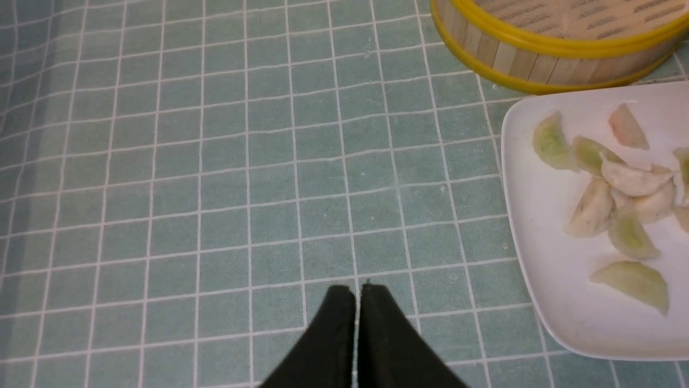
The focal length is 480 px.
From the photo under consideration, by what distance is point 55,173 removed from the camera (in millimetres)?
492

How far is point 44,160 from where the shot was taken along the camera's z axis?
0.499m

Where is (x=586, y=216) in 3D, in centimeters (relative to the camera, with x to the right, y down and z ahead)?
(19.7, 1.3, 40.1)

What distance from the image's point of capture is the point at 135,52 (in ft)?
1.780

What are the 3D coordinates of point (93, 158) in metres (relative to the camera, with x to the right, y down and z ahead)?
(-0.256, -0.042, 0.495)

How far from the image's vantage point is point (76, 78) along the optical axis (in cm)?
53.6

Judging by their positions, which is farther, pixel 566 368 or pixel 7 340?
pixel 7 340

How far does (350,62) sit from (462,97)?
122 millimetres

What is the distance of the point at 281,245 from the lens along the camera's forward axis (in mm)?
442

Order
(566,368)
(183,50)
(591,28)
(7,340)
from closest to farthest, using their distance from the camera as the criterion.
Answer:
1. (566,368)
2. (7,340)
3. (591,28)
4. (183,50)

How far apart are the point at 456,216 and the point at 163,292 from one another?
0.888ft

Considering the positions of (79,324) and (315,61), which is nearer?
(79,324)

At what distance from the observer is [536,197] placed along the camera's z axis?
0.430m

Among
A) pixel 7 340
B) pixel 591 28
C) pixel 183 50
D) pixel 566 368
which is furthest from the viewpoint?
pixel 183 50

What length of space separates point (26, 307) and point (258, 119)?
10.76 inches

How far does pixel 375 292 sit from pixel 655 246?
384 mm

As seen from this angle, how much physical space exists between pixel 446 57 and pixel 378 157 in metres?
0.134

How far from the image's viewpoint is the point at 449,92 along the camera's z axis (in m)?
0.485

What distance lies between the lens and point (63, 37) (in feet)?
1.836

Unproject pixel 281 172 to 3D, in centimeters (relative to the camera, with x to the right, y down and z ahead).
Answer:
(-6.2, -2.7, 46.9)

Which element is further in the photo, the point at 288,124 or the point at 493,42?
the point at 288,124

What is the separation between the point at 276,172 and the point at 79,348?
23.0 cm

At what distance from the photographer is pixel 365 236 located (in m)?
0.437
